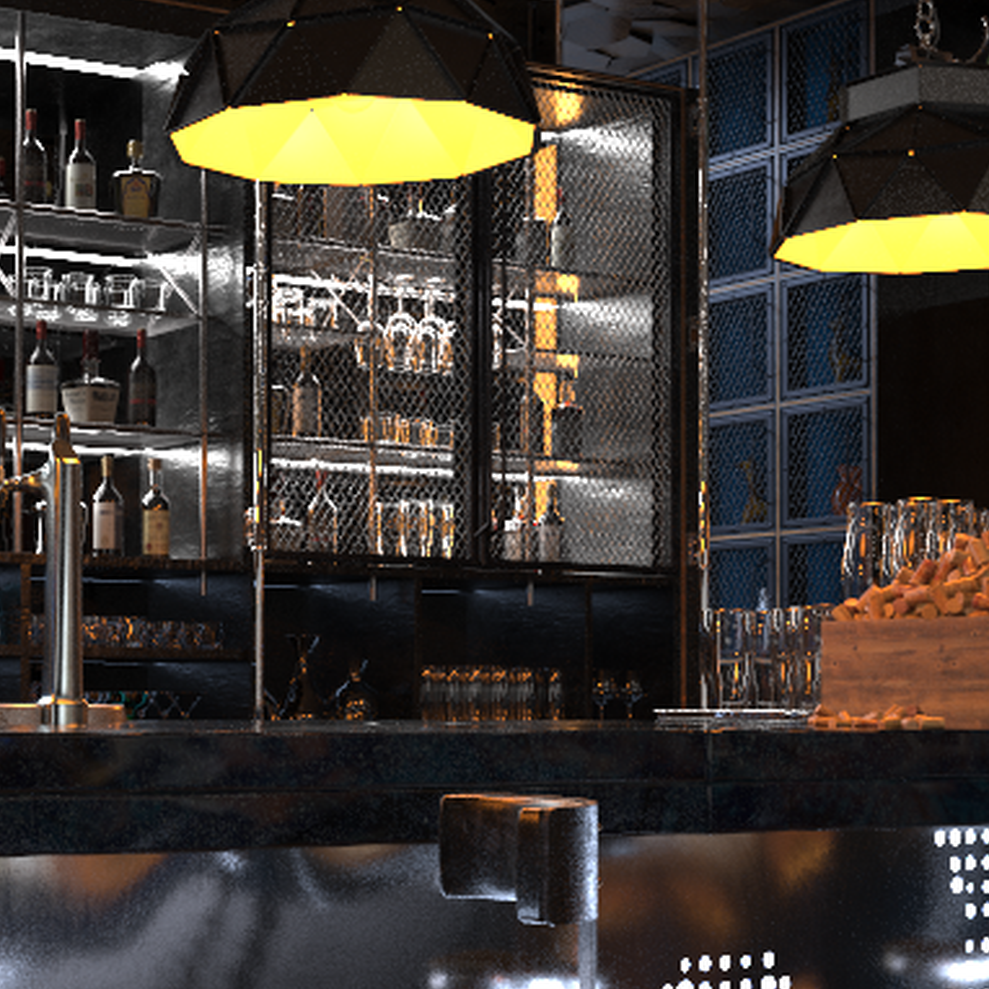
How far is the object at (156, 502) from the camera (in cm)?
644.4
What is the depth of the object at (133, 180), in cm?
643.6
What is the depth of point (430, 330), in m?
6.95
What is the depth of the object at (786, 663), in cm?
429.4
